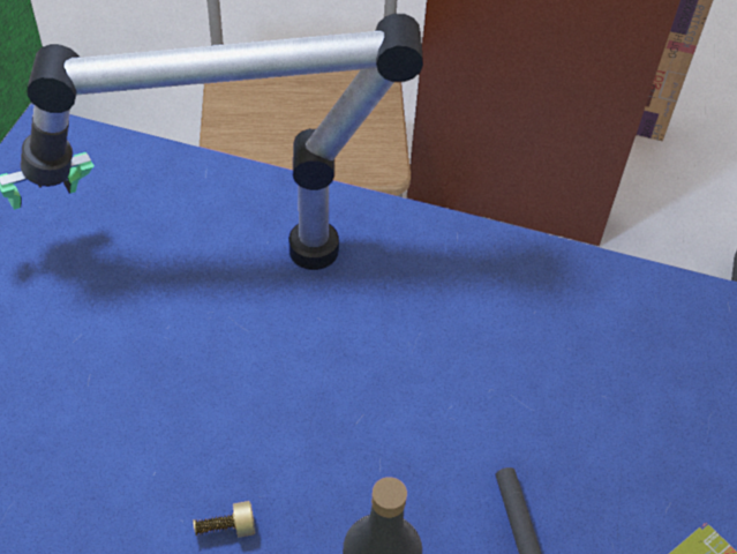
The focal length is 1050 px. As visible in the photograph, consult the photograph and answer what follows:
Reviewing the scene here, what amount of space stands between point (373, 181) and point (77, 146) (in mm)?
729

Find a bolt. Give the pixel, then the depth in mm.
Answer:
[234,521], 1170 mm

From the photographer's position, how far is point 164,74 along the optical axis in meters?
1.165

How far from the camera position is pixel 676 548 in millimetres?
1199

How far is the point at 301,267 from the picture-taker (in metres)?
1.433

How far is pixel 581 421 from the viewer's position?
130.2 centimetres

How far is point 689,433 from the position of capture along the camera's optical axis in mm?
1298

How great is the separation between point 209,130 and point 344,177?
313 millimetres

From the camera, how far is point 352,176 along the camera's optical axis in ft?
7.069

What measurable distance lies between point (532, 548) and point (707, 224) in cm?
177.6

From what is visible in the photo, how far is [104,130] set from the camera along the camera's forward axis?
159.1 centimetres

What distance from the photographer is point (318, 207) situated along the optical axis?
1357 mm

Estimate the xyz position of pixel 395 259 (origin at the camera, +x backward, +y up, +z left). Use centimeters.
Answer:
(-145.5, 2.5, -3.7)

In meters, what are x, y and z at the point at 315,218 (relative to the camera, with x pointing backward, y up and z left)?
(-1.373, 0.076, 0.069)

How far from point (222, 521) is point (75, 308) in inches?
15.03
